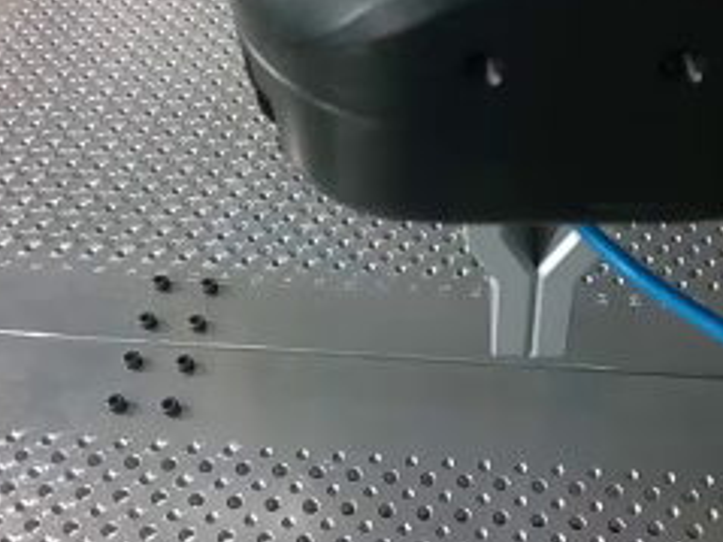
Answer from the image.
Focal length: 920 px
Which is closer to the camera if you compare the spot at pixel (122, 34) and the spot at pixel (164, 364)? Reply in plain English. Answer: Of the spot at pixel (164, 364) and the spot at pixel (122, 34), the one nearer the lens is the spot at pixel (164, 364).
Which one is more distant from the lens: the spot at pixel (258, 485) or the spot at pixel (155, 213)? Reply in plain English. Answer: Of the spot at pixel (258, 485) and the spot at pixel (155, 213), the more distant from the viewpoint is the spot at pixel (155, 213).
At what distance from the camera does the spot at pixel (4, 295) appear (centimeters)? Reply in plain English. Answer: The scene depth at the spot at pixel (4, 295) is 59.7 centimetres.
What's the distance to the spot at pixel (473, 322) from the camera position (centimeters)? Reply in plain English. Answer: The spot at pixel (473, 322) appears at a camera distance of 55.8 centimetres.
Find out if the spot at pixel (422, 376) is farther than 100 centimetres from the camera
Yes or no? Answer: no
